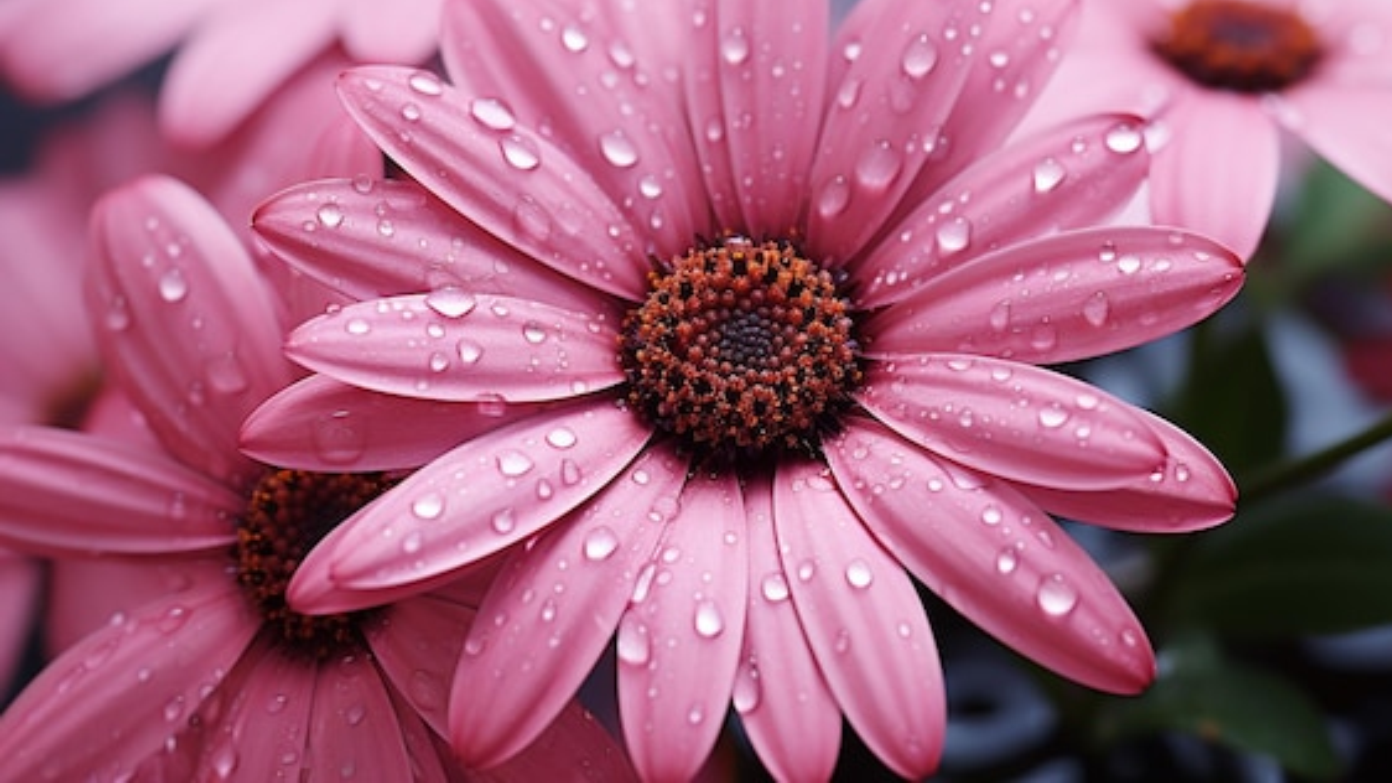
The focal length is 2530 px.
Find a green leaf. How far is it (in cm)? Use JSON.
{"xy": [1321, 568], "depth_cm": 20.1}
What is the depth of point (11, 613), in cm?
18.9
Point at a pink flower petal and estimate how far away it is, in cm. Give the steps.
Location: (1066, 296)
Endpoints: (868, 325), (1239, 266)
Size in pixels = sqrt((1239 - 868)**2 + (325 - 266)**2) = 376 px
Physical size ~ 2.3 cm
Distance = focal length * physical size / size in pixels = 2530 * 2.3 / 376 = 15.5 cm
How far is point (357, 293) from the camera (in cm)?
15.5
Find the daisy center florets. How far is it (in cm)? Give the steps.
Location: (741, 350)
Endpoints: (620, 345), (858, 355)
Size in pixels = sqrt((858 - 620)**2 + (355 - 345)**2) = 238 px
Physical size ~ 1.6 cm
Distance = focal length * physical size / size in pixels = 2530 * 1.6 / 238 = 17.0 cm
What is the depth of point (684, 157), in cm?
17.0
